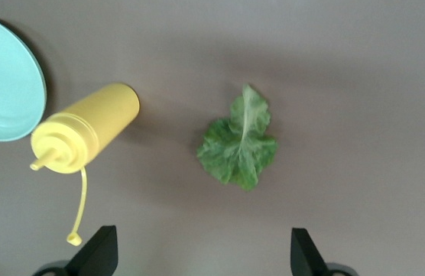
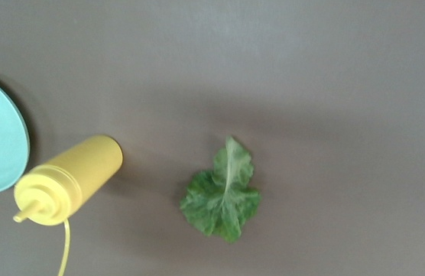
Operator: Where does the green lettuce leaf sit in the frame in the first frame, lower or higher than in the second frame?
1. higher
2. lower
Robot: 1
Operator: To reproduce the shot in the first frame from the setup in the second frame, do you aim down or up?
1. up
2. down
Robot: 2
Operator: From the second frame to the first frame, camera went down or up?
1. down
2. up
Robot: 1
